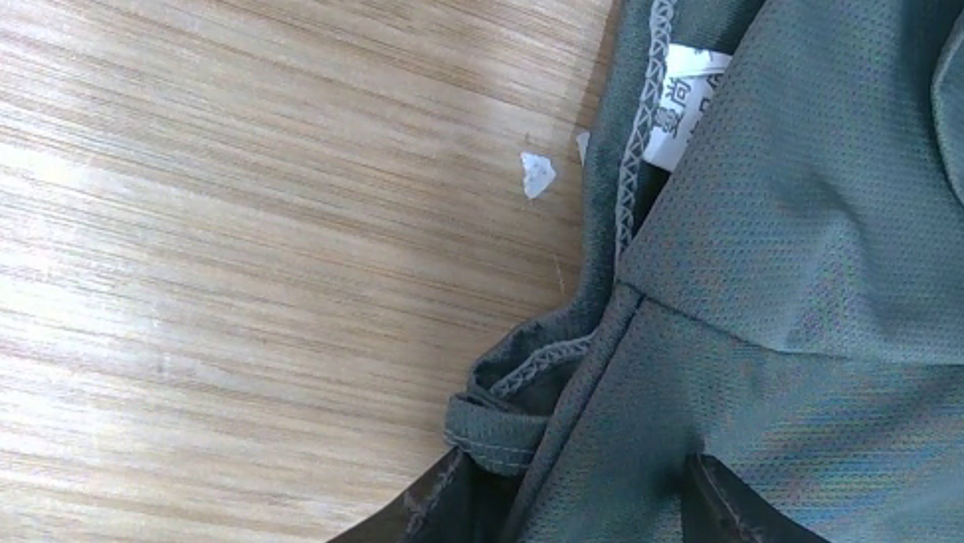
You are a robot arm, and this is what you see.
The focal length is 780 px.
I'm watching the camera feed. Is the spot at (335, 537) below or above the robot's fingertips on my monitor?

Below.

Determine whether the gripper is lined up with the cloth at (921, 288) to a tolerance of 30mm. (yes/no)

No.

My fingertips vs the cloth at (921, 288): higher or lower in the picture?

Lower.

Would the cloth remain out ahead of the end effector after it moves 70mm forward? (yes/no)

No.

